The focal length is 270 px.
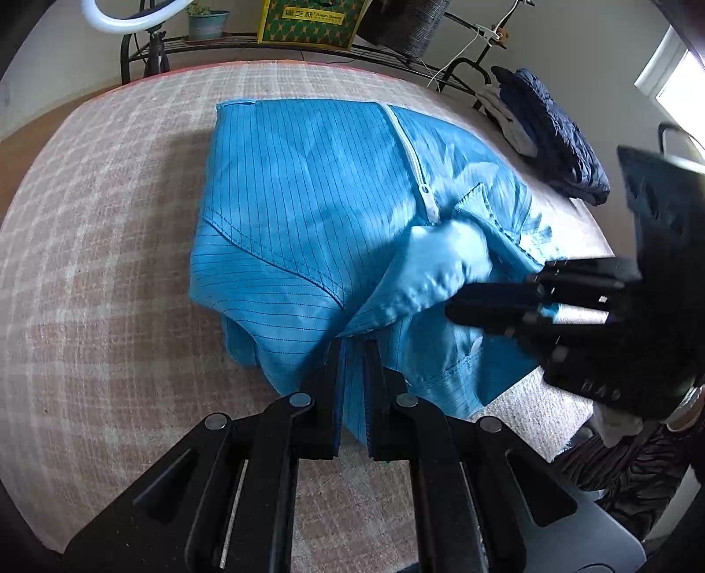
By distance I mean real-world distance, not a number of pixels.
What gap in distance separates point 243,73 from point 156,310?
0.360 metres

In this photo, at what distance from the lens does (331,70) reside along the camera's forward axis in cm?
35.6

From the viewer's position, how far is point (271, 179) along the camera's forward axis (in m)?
0.139

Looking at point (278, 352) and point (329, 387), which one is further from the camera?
point (278, 352)

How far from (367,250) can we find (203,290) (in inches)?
3.31

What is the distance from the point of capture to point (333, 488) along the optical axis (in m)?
0.122

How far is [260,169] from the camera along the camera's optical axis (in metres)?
0.140

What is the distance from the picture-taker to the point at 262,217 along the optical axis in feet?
0.418

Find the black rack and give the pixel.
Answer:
(125, 60)

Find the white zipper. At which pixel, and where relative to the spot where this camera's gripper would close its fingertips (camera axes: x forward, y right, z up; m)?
(417, 172), offset (0.053, 0.047, 0.113)

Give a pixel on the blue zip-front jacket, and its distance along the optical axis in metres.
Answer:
(308, 211), 0.139 metres

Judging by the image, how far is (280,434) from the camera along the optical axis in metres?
0.060

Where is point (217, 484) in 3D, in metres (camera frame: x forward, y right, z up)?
(0.045, -0.033, -0.049)

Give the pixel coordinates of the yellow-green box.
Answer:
(310, 19)

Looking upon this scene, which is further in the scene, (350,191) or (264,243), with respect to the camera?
(350,191)

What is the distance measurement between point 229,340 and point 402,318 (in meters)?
0.087

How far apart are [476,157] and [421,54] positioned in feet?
2.602

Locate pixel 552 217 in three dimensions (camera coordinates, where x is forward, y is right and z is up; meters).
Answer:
(0.321, 0.300, 0.092)

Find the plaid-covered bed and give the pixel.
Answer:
[102,273]

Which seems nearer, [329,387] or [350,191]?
[329,387]

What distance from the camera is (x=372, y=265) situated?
5.51 inches

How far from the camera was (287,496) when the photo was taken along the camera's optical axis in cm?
4.3
